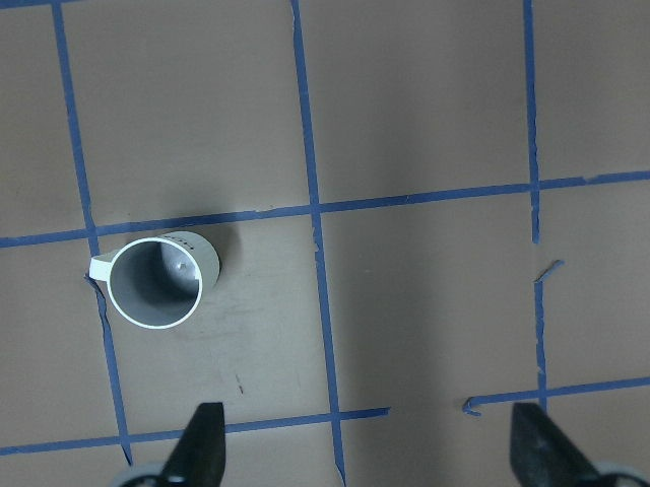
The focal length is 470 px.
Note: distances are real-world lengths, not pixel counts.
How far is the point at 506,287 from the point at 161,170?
0.395 metres

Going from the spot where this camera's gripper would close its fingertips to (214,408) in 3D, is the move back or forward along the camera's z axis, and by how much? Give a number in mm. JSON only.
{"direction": "back", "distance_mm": 20}

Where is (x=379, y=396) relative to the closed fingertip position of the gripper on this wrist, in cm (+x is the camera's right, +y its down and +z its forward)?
(4.5, 11.6, 37.4)

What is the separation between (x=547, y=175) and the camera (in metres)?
0.509

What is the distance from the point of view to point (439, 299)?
523 millimetres

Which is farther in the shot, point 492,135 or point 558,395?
point 558,395

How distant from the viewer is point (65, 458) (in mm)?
531

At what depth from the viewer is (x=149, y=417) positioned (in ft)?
1.736

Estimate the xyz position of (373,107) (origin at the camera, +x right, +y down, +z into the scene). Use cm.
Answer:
(4.6, -14.3, 49.4)

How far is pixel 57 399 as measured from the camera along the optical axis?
523 mm

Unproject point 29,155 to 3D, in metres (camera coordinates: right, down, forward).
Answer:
(-0.312, -0.091, 0.488)

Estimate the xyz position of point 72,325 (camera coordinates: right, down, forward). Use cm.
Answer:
(-28.1, 9.0, 51.3)

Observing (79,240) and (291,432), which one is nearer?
(79,240)

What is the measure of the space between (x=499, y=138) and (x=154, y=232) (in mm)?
382

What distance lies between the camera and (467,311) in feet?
1.723

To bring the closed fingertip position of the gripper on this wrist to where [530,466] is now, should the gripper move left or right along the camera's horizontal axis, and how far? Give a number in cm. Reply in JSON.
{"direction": "right", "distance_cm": 4.5}

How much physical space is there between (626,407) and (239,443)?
0.451 meters

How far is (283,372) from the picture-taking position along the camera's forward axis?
20.78 inches

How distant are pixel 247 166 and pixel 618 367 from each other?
0.477 meters

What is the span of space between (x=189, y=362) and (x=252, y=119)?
0.904 ft

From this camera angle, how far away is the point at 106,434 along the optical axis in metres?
0.530

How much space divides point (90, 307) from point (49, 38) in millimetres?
283

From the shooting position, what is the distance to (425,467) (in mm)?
547

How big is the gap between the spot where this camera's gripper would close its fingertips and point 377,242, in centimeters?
35.9
